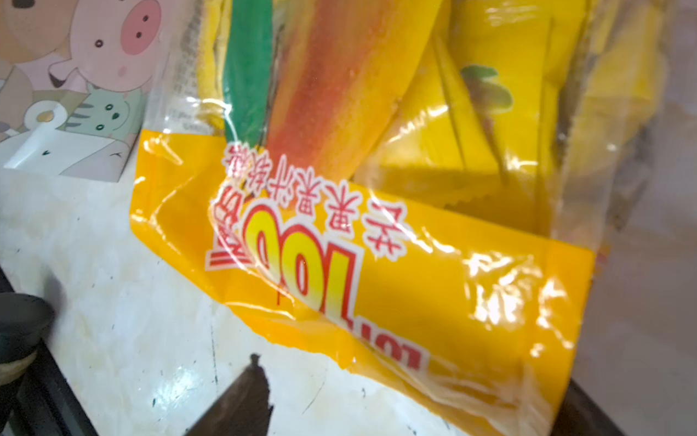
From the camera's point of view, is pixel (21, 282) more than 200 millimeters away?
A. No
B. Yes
B
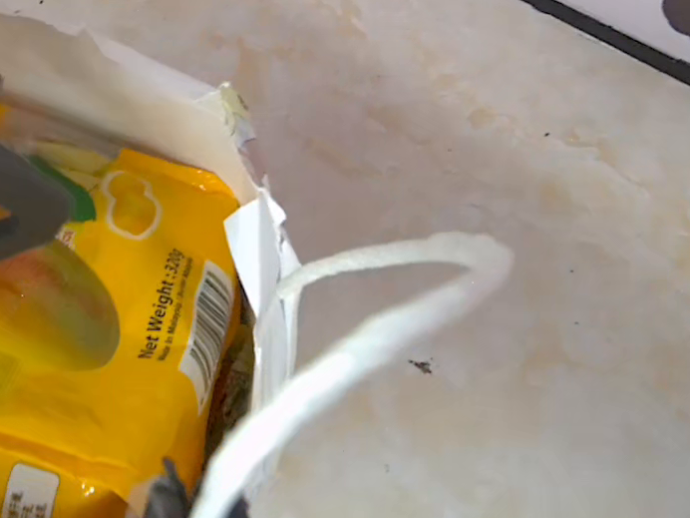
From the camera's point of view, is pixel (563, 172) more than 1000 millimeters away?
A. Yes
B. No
B
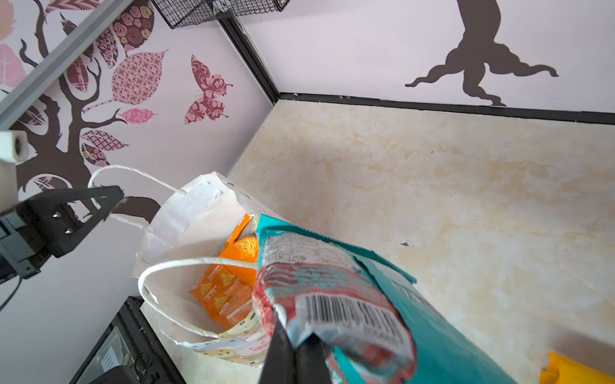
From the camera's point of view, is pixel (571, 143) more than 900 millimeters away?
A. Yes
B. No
B
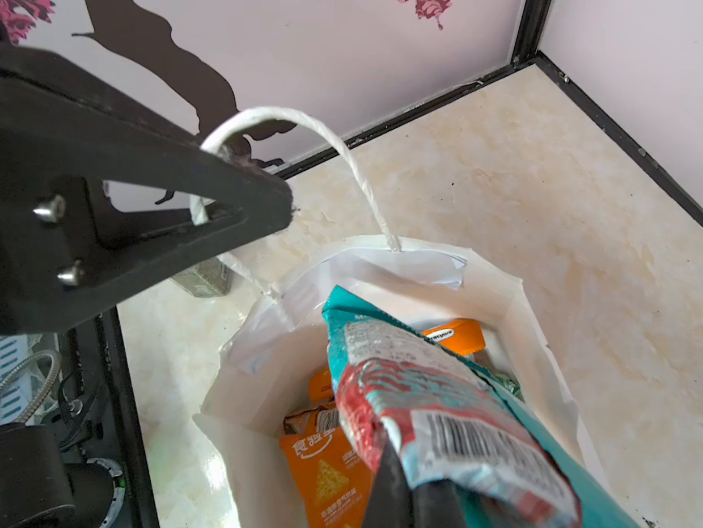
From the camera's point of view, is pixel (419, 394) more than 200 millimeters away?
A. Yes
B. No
B
